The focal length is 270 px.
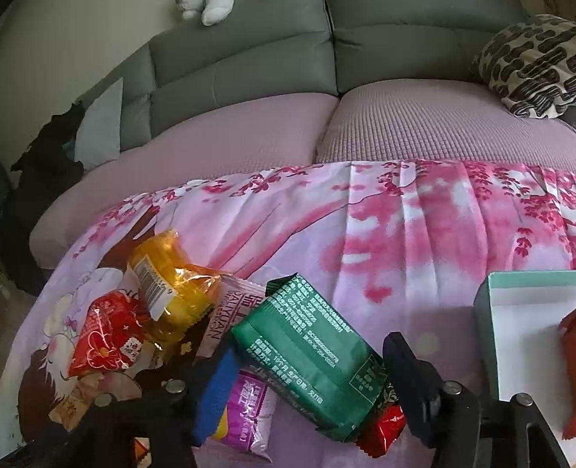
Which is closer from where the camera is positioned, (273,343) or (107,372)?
(273,343)

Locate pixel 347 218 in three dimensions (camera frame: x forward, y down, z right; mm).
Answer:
(213, -13, 48)

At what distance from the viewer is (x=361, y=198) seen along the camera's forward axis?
231 millimetres

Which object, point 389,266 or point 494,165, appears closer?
point 389,266

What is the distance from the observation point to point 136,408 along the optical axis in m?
0.06

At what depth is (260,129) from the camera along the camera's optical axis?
519 mm

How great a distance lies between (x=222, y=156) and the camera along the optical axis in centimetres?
45.2

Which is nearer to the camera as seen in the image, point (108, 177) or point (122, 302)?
point (122, 302)

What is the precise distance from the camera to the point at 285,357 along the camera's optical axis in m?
0.10

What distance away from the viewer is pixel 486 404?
5.4 cm

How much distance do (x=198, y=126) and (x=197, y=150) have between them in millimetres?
255

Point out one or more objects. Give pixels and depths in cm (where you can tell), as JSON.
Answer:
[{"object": "patterned cushion", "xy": [557, 63]}, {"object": "green packet", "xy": [307, 357], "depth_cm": 9.8}, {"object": "small red packet", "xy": [380, 434], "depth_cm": 8.3}, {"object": "teal box", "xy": [490, 305], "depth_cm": 9.6}, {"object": "grey sofa", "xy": [413, 25]}, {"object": "purple packet", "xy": [250, 413], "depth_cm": 9.9}]

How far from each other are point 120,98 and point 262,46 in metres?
0.70

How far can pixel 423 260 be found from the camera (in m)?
0.16

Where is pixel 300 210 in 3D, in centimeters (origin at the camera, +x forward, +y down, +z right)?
(23.7, -2.1, 1.1)

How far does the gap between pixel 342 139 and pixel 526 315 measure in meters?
0.34

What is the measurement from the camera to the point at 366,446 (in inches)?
3.27

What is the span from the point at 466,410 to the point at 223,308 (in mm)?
123
